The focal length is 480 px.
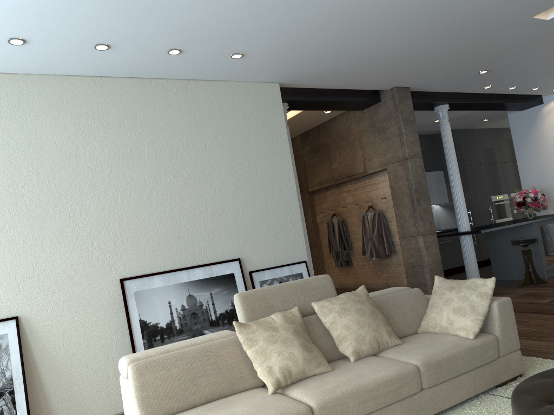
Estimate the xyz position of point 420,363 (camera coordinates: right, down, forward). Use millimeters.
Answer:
(883, 960, 2950)

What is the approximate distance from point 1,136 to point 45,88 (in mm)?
558

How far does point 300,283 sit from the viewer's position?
345cm

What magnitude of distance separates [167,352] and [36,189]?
6.61 ft

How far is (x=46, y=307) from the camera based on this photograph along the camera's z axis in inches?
155

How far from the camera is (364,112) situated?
22.4 ft

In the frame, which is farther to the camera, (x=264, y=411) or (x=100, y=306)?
(x=100, y=306)

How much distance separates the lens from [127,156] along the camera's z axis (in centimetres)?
443

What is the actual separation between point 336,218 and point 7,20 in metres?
5.51

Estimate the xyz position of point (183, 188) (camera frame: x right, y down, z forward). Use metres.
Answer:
(-0.91, -0.18, 4.66)

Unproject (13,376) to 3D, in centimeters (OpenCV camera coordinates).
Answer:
(-201, 129, 367)

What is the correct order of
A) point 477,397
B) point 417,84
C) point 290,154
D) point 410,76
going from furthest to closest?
point 417,84, point 410,76, point 290,154, point 477,397

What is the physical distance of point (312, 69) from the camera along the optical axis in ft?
16.9

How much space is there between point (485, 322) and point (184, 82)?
3476mm

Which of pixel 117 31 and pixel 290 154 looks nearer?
pixel 117 31

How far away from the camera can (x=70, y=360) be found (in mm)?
3960

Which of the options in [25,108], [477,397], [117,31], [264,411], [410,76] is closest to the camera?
[264,411]

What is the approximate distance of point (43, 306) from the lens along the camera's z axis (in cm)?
392

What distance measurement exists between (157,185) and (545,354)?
3636 mm

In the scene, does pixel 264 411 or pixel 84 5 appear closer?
pixel 264 411

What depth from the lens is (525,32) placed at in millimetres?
5040

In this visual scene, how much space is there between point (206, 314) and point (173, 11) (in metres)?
2.64

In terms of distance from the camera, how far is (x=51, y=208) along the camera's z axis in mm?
4047
